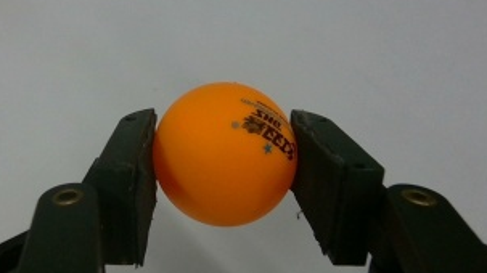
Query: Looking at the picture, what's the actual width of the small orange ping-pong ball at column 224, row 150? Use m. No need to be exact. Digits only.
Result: 0.03
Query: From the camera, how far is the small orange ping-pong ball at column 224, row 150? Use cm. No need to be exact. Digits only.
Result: 7
